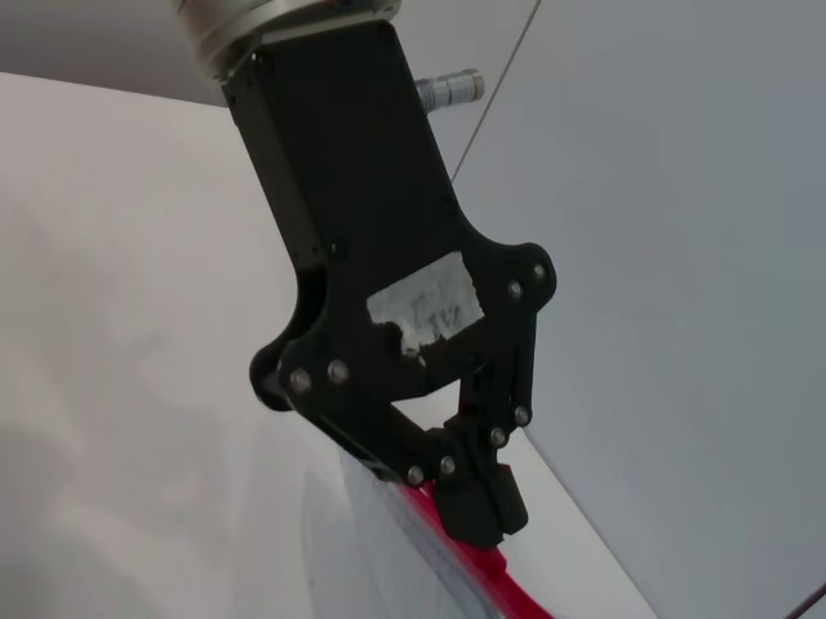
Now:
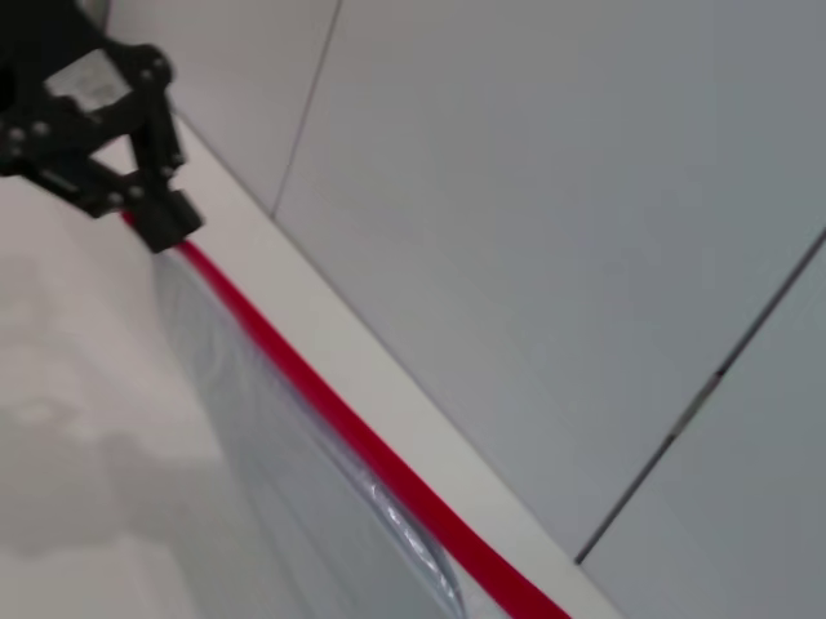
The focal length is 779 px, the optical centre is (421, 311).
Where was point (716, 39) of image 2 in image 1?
out of view
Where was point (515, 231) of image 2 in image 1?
[686, 327]
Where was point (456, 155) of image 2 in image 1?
[626, 238]
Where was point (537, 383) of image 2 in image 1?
[693, 492]
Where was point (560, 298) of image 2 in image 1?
[732, 406]
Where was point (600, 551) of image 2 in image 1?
out of view
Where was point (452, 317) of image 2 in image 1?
[601, 404]
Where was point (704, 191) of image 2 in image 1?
out of view
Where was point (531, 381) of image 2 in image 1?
[686, 488]
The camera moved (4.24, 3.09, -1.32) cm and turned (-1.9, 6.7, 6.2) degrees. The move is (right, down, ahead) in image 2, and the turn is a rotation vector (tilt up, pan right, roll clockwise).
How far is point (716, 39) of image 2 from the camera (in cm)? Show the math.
In image 1: out of view, so can't triangulate
Depth by eye ≈ 39.3 cm
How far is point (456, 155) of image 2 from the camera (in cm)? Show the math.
In image 1: (626, 238)
Lens distortion: small
With the camera's turn undone = (626, 238) rotated by (1.9, -6.7, -6.2) degrees = (522, 197)
Parallax in x = 522 - 456 = 66 px
Pixels from centre = 522 - 421 = 101 px
Depth = (focal length * move right - pixels from centre * move ahead) / parallax = (779 * 4.24 - 101 * (-1.32)) / 66 = (3302.96 - (-133.32)) / 66 = 3436.28 / 66 = 52.1 cm
